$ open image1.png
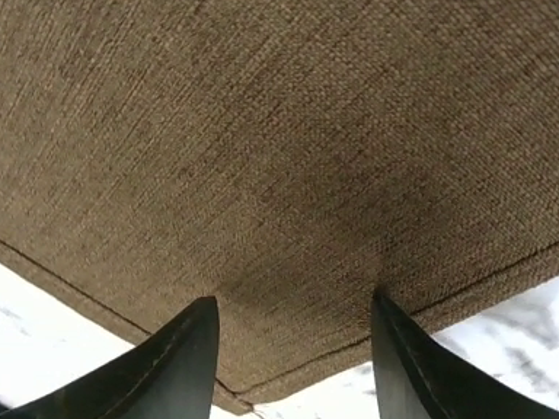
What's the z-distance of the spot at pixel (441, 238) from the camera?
127 mm

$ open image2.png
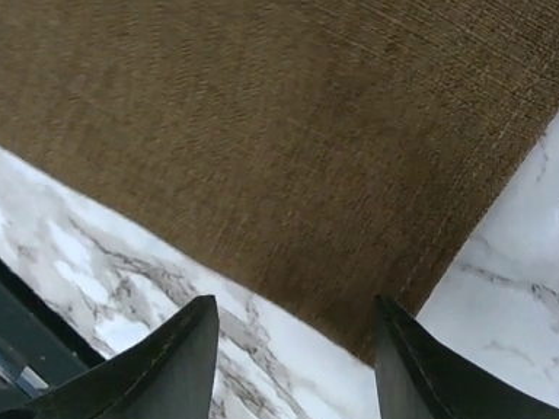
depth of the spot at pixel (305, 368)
213 mm

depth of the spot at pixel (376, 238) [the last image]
161 mm

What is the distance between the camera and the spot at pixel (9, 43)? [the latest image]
183 mm

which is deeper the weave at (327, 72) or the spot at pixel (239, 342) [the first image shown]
The spot at pixel (239, 342)

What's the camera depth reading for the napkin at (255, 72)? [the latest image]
151 mm

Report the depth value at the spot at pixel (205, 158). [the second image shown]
172 mm

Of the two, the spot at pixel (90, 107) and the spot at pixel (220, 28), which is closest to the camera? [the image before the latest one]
The spot at pixel (220, 28)

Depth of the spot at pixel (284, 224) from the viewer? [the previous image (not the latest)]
137 mm

